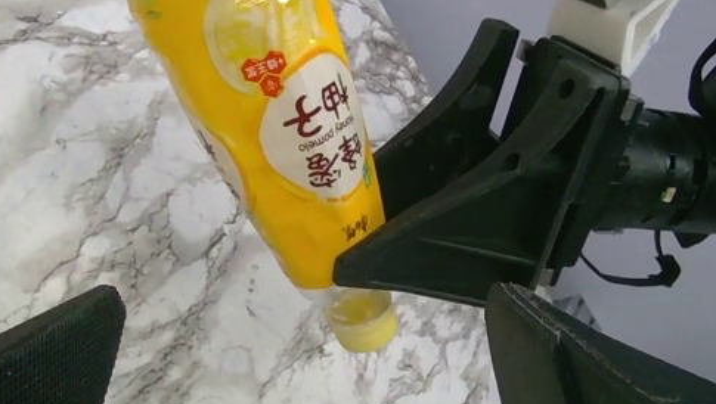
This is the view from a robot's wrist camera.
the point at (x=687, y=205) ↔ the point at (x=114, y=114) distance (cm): 36.7
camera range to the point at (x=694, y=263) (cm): 75.2
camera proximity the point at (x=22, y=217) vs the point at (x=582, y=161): point at (x=582, y=161)
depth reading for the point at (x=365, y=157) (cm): 25.0
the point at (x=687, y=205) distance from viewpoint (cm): 28.7
